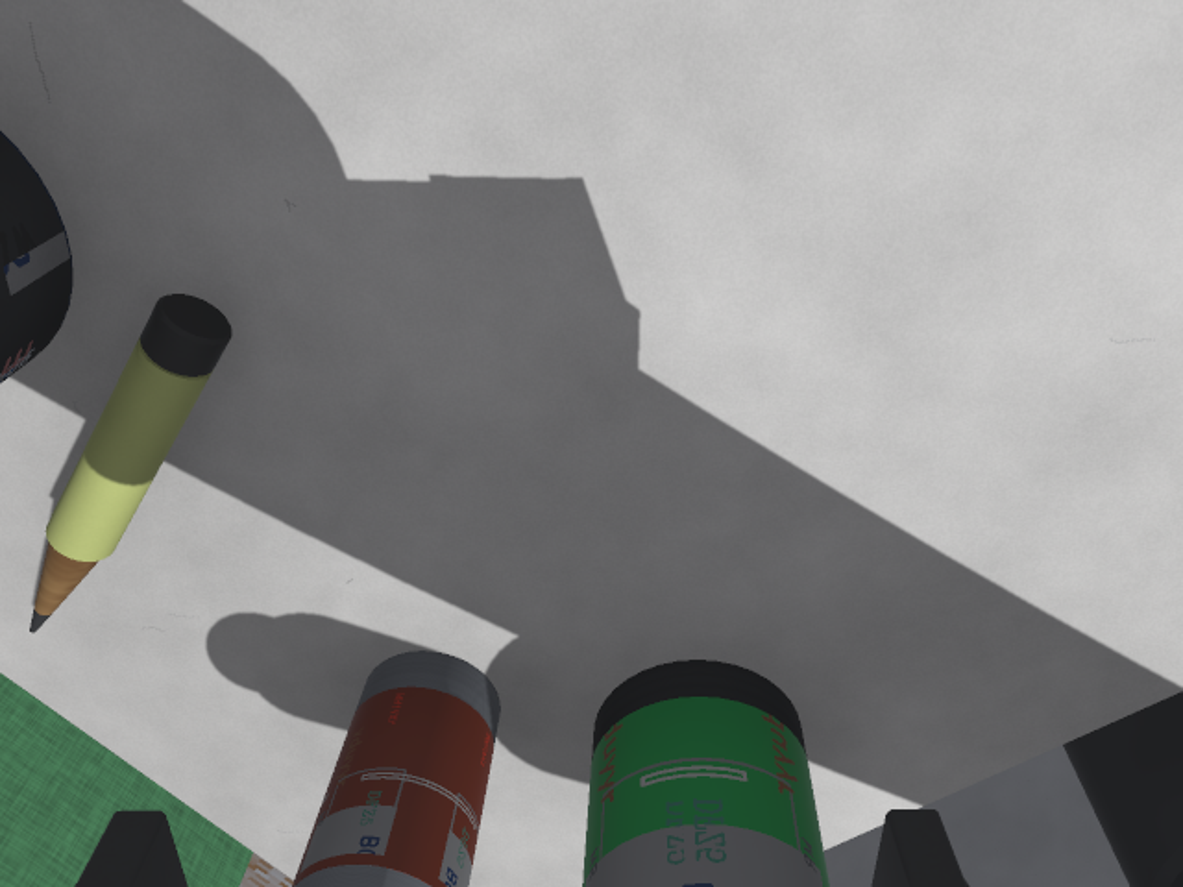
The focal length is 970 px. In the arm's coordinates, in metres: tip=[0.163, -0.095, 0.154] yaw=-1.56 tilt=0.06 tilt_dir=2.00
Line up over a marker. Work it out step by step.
Marker: pixel (130, 442)
Going straight down, the gripper lands at: (582, 433)
Gap right in the image ≈ -0.108 m
Gap up in the image ≈ 0.004 m
Image right, in the arm's axes = (cos(yaw), sin(yaw)) = (cos(-1.56), sin(-1.56)) = (0.011, -1.000)
Image up, in the arm's axes = (-sin(yaw), cos(yaw)) = (1.000, 0.011)
Move = gap right * image right + gap up * image up = -0.108 * (0.011, -1.000) + 0.004 * (1.000, 0.011) = (0.003, 0.108) m
Goal = tip + move = (0.163, -0.095) + (0.003, 0.108) = (0.166, 0.013) m
Distance to move = sqrt(0.003^2 + 0.108^2) = 0.108 m
Already lined up (within 0.02 m)? 0.108 >= 0.02, so no
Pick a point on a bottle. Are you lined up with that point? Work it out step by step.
Bottle: pixel (407, 778)
Going straight down, the gripper lands at: (582, 433)
Gap right in the image ≈ -0.042 m
Gap up in the image ≈ -0.076 m
Image right, in the arm's axes = (cos(yaw), sin(yaw)) = (cos(-1.56), sin(-1.56)) = (0.011, -1.000)
Image up, in the arm's axes = (-sin(yaw), cos(yaw)) = (1.000, 0.011)
Move = gap right * image right + gap up * image up = -0.042 * (0.011, -1.000) + (-0.076) * (1.000, 0.011) = (-0.076, 0.041) m
Goal = tip + move = (0.163, -0.095) + (-0.076, 0.041) = (0.087, -0.054) m
Distance to move = sqrt((-0.076)^2 + 0.041^2) = 0.086 m
Lined up (within 0.02 m)? 0.086 >= 0.02, so no
